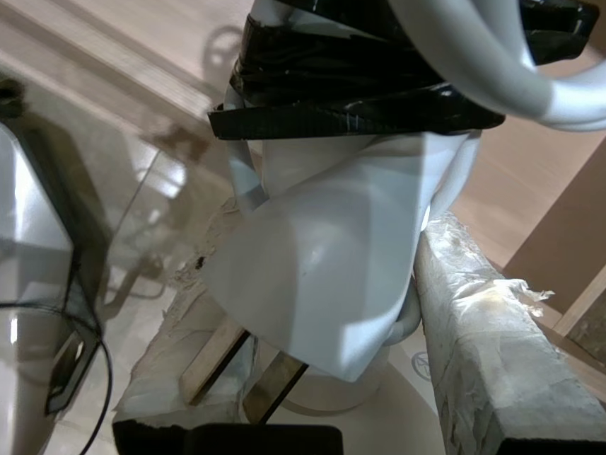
Operator: Under 100 centimetres from the camera, point [76, 368]? Return JSON.
Robot: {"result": true}
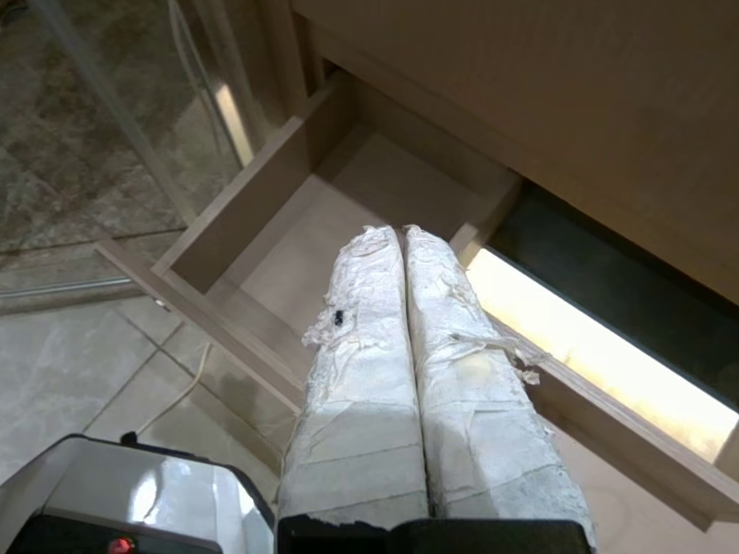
Operator: Under 200 centimetres from the camera, point [164, 338]? Return JSON.
Robot: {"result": true}
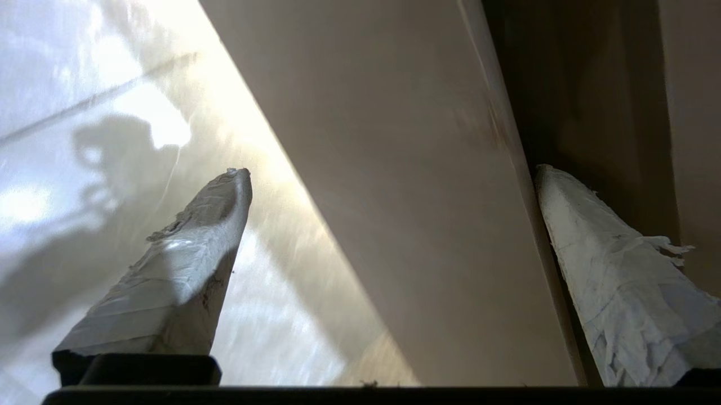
Operator: Under 64 centimetres from the camera, point [31, 99]? Return JSON.
Robot: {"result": true}
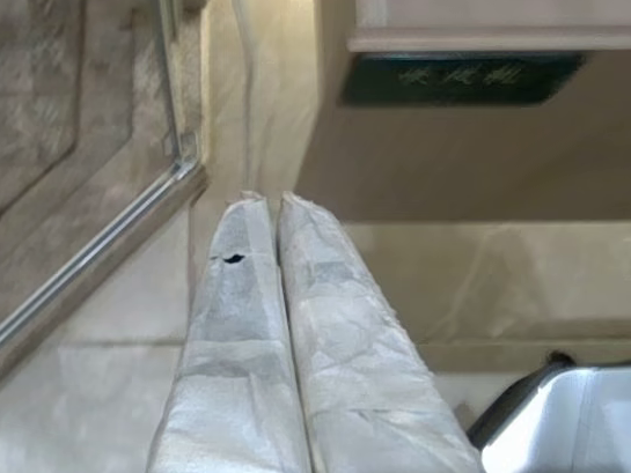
Operator: Under 30 centimetres from the camera, point [54, 305]? Return JSON.
Robot: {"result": false}
